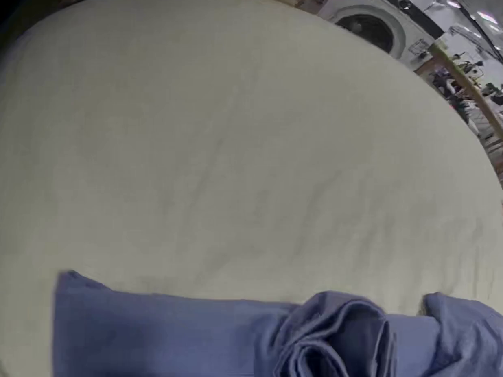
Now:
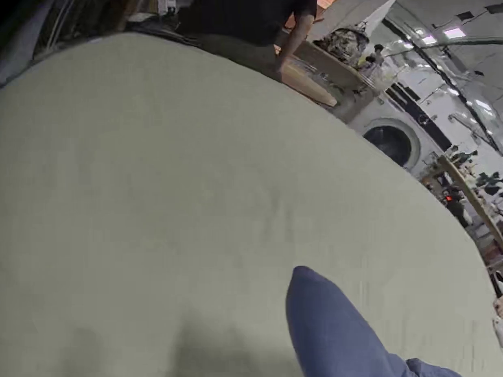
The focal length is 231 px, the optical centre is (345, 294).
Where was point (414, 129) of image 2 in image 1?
[396, 16]
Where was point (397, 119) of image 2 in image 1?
[373, 7]
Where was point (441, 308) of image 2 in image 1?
[423, 188]
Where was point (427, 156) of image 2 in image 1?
[414, 44]
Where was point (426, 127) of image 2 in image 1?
[409, 13]
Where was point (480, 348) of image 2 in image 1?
[490, 260]
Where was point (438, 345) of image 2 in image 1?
[411, 245]
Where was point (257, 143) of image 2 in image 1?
out of view
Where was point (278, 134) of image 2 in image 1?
out of view
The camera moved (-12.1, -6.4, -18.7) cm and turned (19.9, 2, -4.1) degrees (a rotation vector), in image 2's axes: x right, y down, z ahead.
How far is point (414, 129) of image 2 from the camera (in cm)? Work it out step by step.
Match in image 1: (396, 16)
Lens distortion: too large to triangulate
Depth ≈ 117.1 cm
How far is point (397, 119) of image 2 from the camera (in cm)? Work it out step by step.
Match in image 1: (373, 7)
Lens distortion: too large to triangulate
Depth ≈ 113.3 cm
